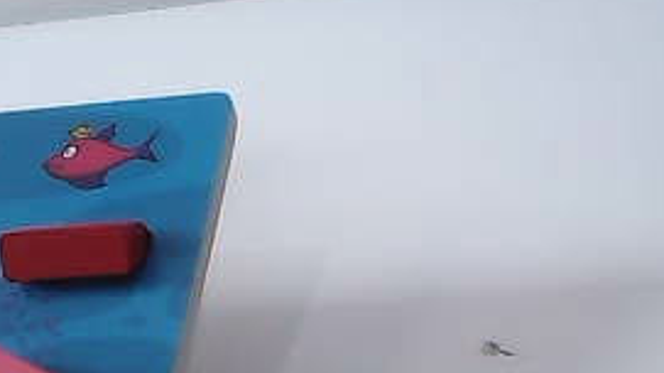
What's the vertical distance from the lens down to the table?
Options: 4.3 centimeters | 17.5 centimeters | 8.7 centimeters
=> 17.5 centimeters
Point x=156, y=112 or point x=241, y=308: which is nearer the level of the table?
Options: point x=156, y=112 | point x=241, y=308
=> point x=241, y=308
